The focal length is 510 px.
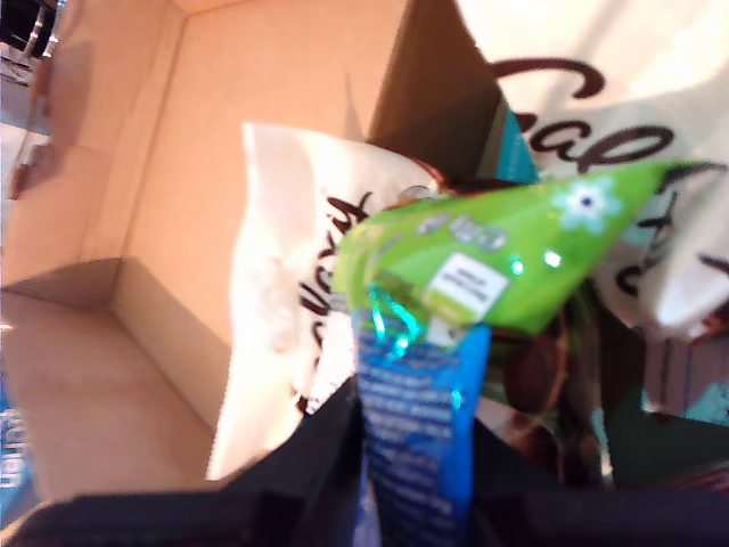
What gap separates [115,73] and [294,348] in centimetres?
23.3

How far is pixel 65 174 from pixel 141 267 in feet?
0.24

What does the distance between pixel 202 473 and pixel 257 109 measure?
152 mm

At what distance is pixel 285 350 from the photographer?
0.16 meters

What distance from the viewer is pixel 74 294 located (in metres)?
0.33

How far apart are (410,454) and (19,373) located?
0.749 ft

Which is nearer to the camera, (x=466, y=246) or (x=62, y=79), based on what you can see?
(x=466, y=246)

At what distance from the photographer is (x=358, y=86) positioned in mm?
178

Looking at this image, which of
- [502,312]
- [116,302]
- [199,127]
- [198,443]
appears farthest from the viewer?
[116,302]

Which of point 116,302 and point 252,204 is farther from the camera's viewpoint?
point 116,302

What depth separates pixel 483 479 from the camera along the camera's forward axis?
0.269 ft

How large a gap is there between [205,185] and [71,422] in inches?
4.78

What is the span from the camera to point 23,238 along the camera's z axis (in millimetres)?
309

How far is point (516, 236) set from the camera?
80 millimetres

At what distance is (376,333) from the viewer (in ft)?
0.29

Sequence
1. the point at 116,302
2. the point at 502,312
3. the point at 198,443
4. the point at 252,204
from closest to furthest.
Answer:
the point at 502,312 → the point at 252,204 → the point at 198,443 → the point at 116,302

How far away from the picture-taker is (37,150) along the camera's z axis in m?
0.30

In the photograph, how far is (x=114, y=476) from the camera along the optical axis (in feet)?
0.60

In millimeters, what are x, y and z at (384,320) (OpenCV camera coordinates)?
(2, 7, 88)

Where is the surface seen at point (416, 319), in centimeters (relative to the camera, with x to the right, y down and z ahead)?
(0.7, 0.7, 8.4)

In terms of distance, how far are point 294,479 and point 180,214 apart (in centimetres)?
22.3

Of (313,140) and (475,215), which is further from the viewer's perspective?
(313,140)

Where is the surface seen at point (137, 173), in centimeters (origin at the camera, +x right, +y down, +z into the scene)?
(-14.4, -6.5, 31.8)
